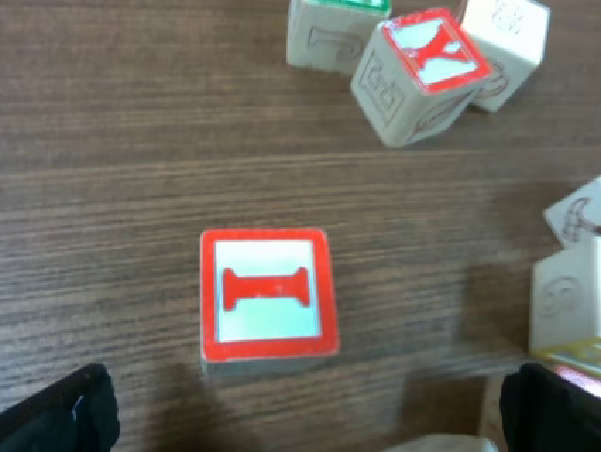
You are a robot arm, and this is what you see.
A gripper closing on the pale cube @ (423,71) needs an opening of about 4.2 centimetres.
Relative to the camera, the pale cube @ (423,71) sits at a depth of 14.2 centimetres.
